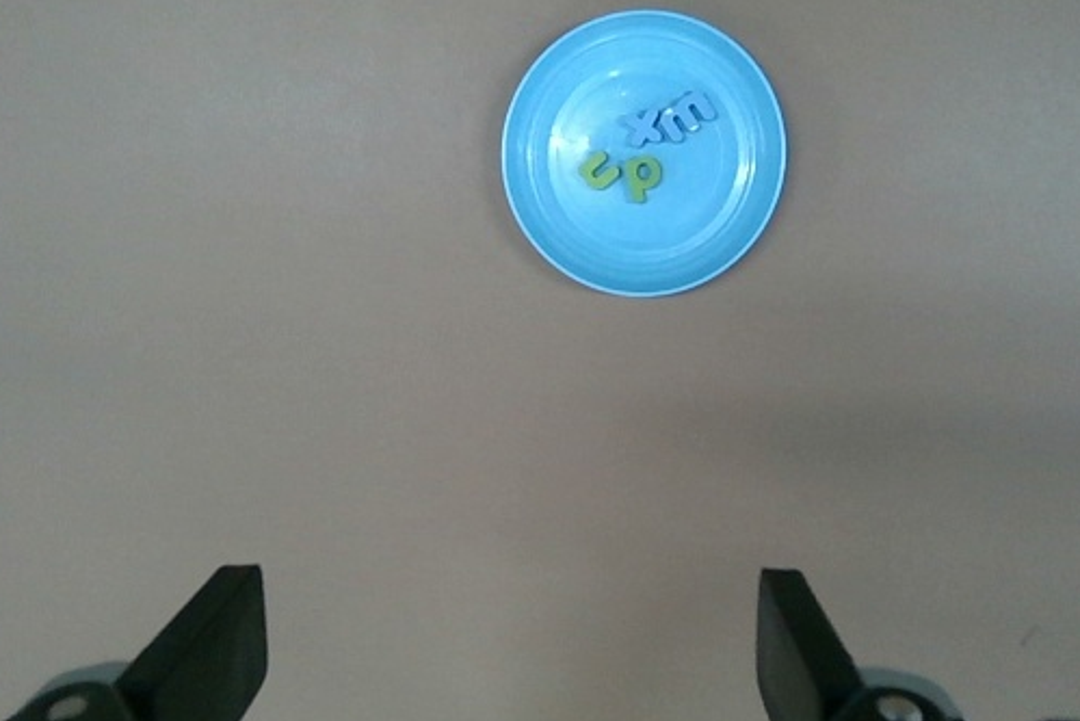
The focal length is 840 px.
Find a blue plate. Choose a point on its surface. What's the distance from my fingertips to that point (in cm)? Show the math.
Where the fingertips would meet: at (510, 616), depth: about 16.4 cm
Blue plate: at (646, 133), depth: about 60.4 cm
Forward = object depth - fingertip depth = 60.4 - 16.4 = 44.0 cm
Right of the fingertips: about 7.0 cm
Down from the fingertips: about -18.2 cm
Total distance = sqrt(forward^2 + right^2 + down^2) = sqrt(44.0^2 + 7.0^2 + (-18.2)^2) = 48.1 cm
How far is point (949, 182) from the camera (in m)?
0.606
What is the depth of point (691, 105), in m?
0.599
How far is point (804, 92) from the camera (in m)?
0.603
